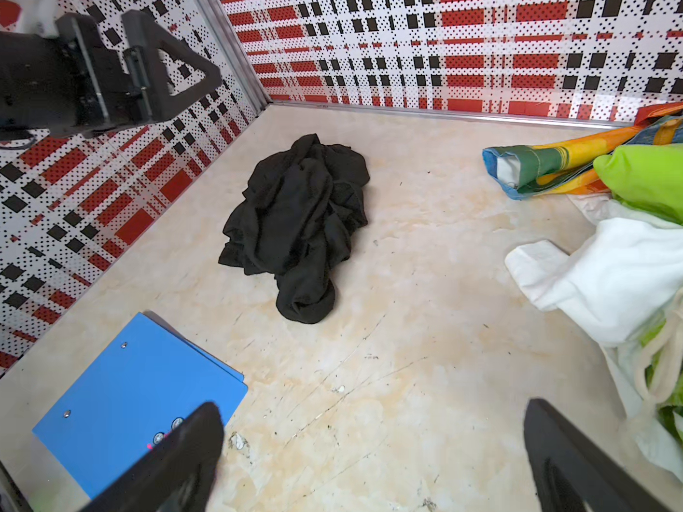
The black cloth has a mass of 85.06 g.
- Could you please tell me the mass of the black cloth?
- The black cloth has a mass of 85.06 g.
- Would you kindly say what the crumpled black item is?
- It is a piece of black cloth.
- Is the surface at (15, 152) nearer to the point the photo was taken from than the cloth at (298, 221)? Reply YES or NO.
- NO.
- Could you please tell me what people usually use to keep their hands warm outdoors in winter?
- Gloves or mittens
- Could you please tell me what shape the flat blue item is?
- It is roughly rectangular.
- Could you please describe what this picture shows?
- A pale, marbled surface with patterned walls holds a crumpled dark fabric, a flat blue item and a pile of colourful fabrics on the right, with dark gripper parts at the edges.
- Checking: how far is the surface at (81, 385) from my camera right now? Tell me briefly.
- It's roughly 47.3 cm from the lens.
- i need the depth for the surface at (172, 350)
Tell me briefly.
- About 46.4 cm from the camera.
